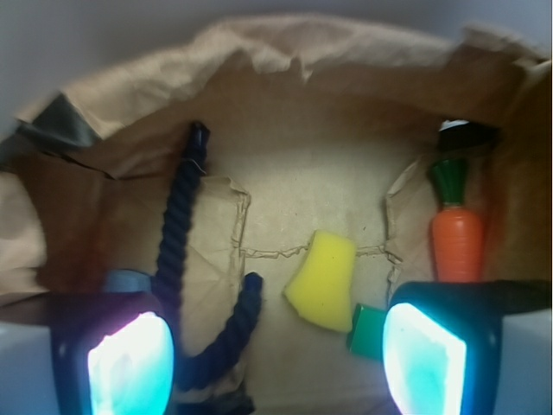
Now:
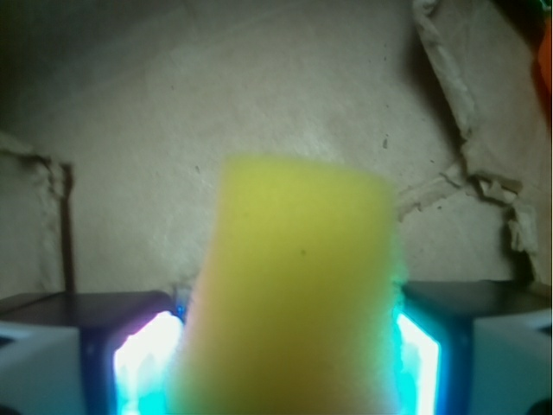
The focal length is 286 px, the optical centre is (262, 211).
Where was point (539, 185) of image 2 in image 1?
[413, 262]
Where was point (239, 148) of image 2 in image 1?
[313, 212]
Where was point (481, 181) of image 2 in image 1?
[389, 254]
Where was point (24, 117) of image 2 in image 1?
[233, 168]
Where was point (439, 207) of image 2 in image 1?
[373, 256]
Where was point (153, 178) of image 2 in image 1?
[279, 212]
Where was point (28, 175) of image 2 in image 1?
[232, 194]
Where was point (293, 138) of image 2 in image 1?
[333, 215]
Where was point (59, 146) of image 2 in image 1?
[246, 186]
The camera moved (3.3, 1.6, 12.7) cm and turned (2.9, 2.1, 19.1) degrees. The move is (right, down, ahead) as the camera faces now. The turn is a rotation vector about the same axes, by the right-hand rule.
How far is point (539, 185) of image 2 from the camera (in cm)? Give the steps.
Match in image 1: (413, 262)
Lens distortion: too large to triangulate
Depth by eye ≈ 6.3 cm
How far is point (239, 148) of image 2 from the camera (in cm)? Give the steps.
Match in image 1: (313, 212)
Lens distortion: small
Without the rotation = (313, 212) rotated by (-2.9, -2.1, -19.1) degrees = (302, 211)
Parallax in x = 302 - 239 = 63 px
Pixels from centre = 302 - 262 = 40 px
Depth = (focal length × move right - pixels from centre × move ahead) / parallax = (286 × 3.3 - 40 × 12.7) / 63 = (943.8 - 508) / 63 = 435.8 / 63 = 6.9 cm
